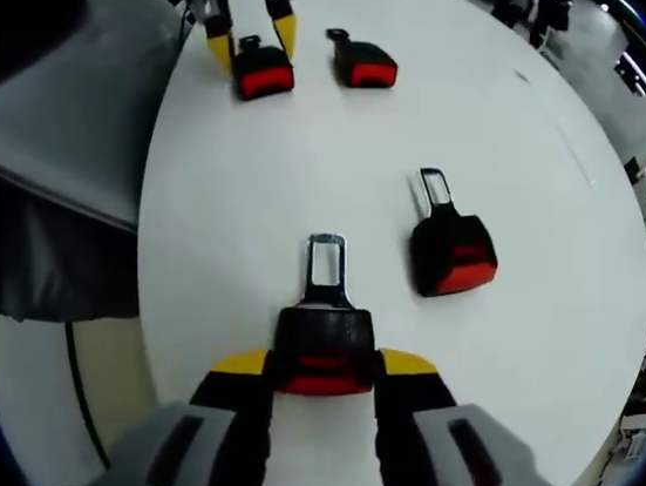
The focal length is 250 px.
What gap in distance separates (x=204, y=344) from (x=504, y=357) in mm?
212

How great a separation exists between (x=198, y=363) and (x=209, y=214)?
99mm

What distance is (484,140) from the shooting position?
20.1 centimetres

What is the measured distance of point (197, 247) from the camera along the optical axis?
0.488 feet

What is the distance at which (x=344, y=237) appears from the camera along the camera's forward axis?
156 millimetres

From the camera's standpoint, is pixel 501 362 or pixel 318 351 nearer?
pixel 318 351

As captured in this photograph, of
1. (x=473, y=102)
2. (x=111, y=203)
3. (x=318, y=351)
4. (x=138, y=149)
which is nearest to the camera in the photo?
(x=318, y=351)

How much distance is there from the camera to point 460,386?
13.1 cm

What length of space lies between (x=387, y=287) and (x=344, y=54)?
21.3 cm

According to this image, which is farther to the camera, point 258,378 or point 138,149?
point 138,149

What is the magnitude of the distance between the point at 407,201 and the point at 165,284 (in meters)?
0.176

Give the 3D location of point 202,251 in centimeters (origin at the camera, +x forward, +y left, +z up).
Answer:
(14.8, 7.8, -0.6)

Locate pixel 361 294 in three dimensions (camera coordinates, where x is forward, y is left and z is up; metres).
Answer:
(0.147, -0.023, -0.031)

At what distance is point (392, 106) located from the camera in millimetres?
202

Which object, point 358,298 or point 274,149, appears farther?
point 274,149

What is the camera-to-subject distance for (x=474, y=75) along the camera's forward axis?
9.85 inches

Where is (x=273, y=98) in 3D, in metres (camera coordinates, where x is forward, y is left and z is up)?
(0.196, 0.044, 0.132)

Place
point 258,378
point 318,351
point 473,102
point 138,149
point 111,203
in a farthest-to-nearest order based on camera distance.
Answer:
1. point 473,102
2. point 138,149
3. point 111,203
4. point 318,351
5. point 258,378

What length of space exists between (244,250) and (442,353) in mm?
145

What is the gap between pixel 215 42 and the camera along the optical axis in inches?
6.22

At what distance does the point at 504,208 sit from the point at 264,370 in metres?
0.220

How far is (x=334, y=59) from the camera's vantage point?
0.734ft

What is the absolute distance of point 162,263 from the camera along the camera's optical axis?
0.143 meters
